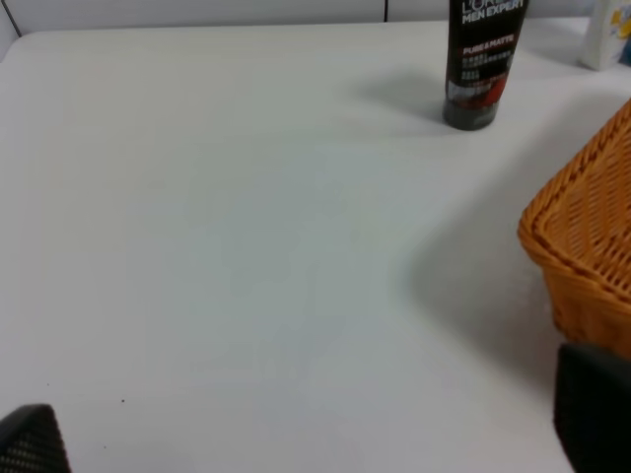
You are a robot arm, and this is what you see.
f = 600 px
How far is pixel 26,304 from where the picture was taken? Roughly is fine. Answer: 456 millimetres.
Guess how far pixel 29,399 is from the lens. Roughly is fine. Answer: 405 millimetres.
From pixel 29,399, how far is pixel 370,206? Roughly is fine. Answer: 295 millimetres.
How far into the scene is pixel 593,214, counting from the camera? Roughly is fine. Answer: 442 millimetres.
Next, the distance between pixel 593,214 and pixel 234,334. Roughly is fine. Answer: 276 millimetres.
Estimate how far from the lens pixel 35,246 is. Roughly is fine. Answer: 491 millimetres.
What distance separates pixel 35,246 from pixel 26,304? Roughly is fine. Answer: 56 millimetres.
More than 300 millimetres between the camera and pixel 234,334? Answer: Yes.
